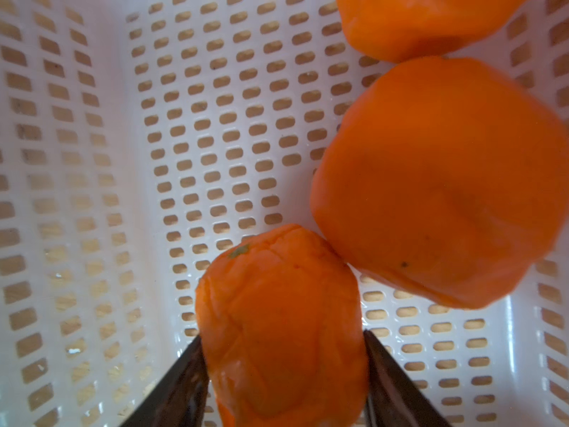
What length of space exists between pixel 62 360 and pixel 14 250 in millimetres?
48

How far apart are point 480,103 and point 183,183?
0.14 meters

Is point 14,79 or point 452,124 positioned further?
point 14,79

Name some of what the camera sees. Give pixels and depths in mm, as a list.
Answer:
- white basket [62, 185]: 110 mm

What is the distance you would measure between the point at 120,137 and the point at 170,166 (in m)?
0.03

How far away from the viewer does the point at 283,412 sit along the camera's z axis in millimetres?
75

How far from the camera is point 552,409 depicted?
0.11m

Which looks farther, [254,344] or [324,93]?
[324,93]

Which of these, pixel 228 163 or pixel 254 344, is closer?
pixel 254 344

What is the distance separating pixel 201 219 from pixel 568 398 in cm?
18.7

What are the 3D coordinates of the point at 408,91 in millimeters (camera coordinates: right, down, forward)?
(36, -33, 68)

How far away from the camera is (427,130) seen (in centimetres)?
6.1

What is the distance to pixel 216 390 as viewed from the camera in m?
0.08

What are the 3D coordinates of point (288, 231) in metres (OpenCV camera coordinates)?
(0.002, 0.006, 0.095)

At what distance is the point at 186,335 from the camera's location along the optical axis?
5.97 inches

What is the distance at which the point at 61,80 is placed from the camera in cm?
11.2

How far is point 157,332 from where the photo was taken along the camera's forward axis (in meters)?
0.15

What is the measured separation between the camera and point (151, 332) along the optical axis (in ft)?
0.48
